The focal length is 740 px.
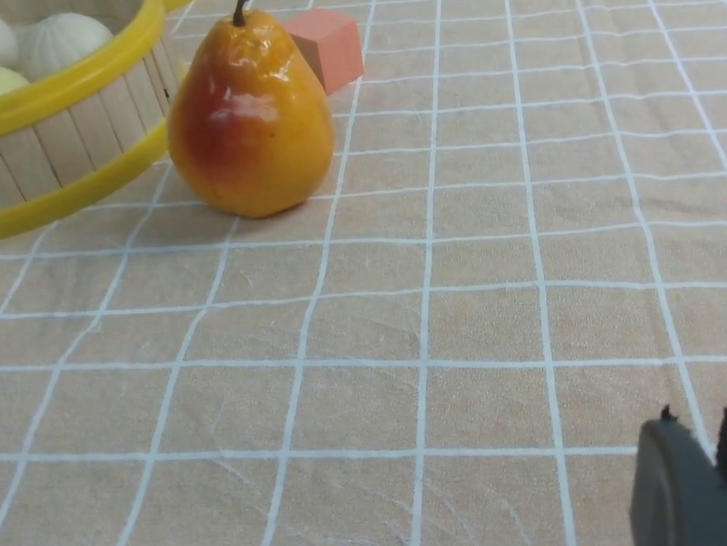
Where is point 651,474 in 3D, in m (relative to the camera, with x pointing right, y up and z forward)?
(0.037, -0.026, 0.094)

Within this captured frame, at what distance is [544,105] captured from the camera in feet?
1.340

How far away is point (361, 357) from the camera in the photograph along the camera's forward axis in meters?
0.288

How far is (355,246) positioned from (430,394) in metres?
0.094

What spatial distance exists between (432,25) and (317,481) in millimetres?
352

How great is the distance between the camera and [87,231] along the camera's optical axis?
0.376m

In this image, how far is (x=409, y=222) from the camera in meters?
0.347

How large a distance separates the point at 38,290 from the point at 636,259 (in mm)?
264

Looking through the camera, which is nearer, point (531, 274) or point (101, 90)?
point (531, 274)

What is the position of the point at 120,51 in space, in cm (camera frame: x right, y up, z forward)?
(-12.0, 10.9, 38.1)

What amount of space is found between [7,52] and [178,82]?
3.97 inches

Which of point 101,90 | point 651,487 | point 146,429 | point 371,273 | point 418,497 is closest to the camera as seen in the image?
point 651,487

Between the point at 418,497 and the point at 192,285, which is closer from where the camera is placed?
the point at 418,497

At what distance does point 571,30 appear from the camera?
18.54 inches

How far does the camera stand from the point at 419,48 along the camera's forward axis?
18.92 inches

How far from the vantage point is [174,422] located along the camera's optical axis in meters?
0.277

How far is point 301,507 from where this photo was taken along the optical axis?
0.242 metres

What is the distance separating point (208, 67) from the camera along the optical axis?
32.0 centimetres

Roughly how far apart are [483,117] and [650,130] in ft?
0.287

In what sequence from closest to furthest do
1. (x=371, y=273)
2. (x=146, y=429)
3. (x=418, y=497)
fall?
(x=418, y=497) → (x=146, y=429) → (x=371, y=273)

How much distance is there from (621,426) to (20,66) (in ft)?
1.192

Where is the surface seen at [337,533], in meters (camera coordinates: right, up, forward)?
(-0.008, -0.082, 0.233)

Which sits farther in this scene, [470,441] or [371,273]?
[371,273]
